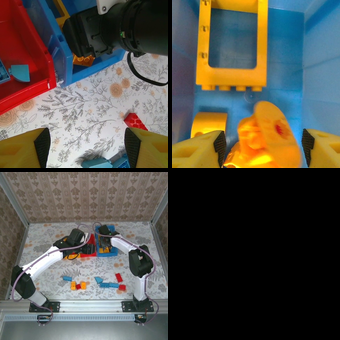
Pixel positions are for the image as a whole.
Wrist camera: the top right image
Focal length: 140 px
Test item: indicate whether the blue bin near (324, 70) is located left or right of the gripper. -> right
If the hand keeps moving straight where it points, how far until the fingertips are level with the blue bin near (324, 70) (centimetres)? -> 5.7 cm
